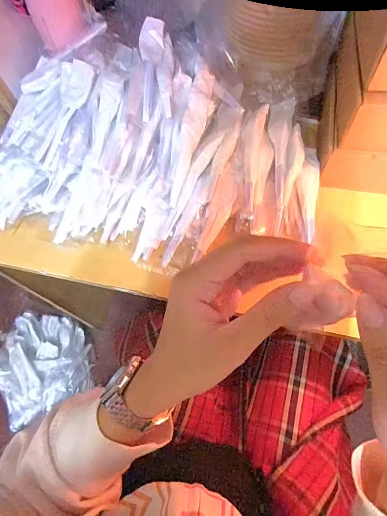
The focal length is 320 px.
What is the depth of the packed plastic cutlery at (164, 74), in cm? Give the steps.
Endpoints: (160, 19), (165, 117)
True size ~ 13.6 cm
Apparent size = sqrt((165 - 160)**2 + (117 - 19)**2) = 98 px
Depth = focal length * true size / apparent size = 320 * 13.6 / 98 = 44.4 cm
